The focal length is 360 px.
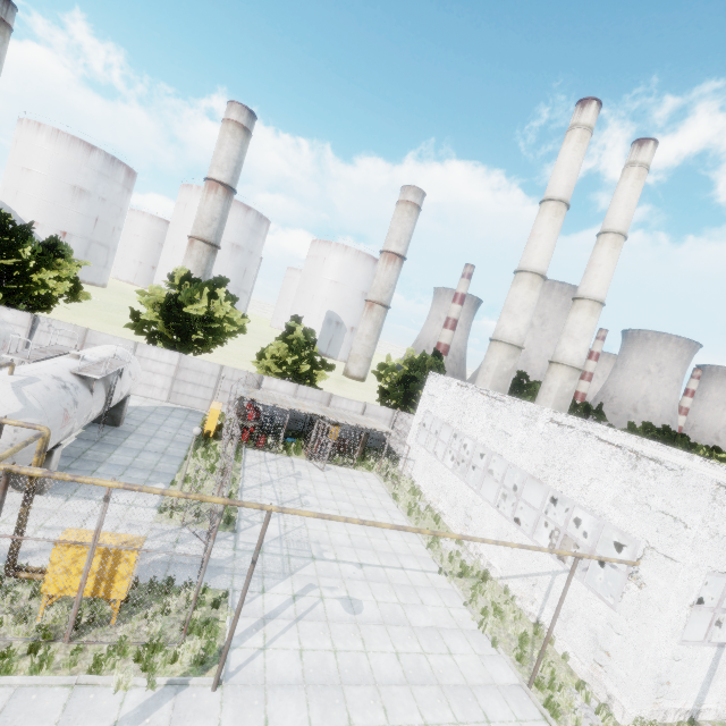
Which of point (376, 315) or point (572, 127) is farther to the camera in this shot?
point (376, 315)

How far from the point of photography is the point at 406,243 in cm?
7625

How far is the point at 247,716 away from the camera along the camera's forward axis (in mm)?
8031

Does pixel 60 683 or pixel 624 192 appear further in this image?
pixel 624 192

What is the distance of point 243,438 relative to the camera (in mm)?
23234

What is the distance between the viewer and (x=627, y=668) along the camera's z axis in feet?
36.9

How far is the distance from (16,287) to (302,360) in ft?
64.1

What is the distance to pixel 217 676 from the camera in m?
8.26

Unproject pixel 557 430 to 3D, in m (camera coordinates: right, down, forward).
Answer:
(8.55, 2.96, 15.95)

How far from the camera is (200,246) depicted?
6612 centimetres

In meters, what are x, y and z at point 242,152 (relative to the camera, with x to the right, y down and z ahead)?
(-22.22, -38.69, 66.75)

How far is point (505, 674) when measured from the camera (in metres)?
11.5

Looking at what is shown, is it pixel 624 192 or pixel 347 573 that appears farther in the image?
pixel 624 192

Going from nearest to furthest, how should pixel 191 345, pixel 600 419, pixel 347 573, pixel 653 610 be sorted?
pixel 653 610, pixel 347 573, pixel 191 345, pixel 600 419

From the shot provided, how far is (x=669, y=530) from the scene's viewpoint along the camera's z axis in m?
11.2

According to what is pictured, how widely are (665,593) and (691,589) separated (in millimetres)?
876

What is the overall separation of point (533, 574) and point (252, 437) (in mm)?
17931

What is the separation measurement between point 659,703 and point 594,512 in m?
5.62

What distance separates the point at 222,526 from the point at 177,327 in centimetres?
1890

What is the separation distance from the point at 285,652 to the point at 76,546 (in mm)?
5970

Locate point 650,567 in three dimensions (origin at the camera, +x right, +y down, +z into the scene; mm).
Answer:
(9042, 6438, 11414)

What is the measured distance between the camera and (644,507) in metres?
12.0

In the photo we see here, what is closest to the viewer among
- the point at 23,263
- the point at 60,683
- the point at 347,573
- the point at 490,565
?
the point at 60,683
